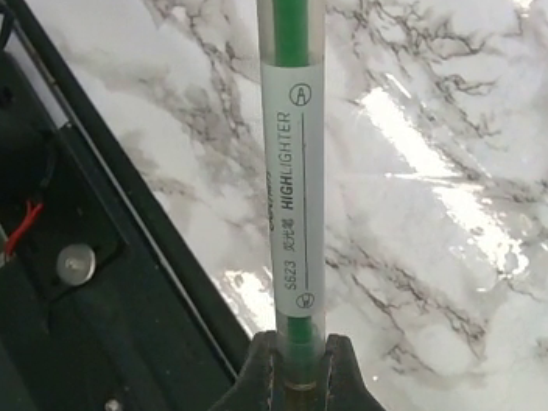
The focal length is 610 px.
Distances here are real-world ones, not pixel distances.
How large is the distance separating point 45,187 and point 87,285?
0.078 metres

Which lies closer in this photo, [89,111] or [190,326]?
[190,326]

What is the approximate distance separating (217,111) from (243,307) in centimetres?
13.6

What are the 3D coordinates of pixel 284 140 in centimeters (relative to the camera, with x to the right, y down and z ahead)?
(0.2, -1.0, 10.1)

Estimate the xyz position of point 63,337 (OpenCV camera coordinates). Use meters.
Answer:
(-0.144, 0.091, 0.426)

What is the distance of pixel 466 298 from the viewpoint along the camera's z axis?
34.8 centimetres

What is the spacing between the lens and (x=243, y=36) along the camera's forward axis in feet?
1.443

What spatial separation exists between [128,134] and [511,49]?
0.264 meters

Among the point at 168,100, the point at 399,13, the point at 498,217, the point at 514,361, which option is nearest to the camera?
the point at 514,361

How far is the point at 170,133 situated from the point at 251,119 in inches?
2.36

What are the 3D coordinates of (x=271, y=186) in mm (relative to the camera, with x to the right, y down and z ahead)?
(0, -3, 107)

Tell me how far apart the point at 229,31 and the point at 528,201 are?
0.769 ft

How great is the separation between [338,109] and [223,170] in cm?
8.7

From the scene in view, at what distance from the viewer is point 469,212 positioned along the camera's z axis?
360mm

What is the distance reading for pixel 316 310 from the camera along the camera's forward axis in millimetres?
118

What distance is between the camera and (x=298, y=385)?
107 millimetres

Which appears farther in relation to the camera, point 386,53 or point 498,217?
point 386,53

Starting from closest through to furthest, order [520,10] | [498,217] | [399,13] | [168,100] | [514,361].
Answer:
[514,361] < [498,217] < [520,10] < [399,13] < [168,100]

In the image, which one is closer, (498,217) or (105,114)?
(498,217)

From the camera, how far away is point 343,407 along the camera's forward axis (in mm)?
93

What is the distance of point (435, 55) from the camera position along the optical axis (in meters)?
0.391

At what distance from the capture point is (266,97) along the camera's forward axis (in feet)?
0.328

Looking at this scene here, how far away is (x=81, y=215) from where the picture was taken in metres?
0.442
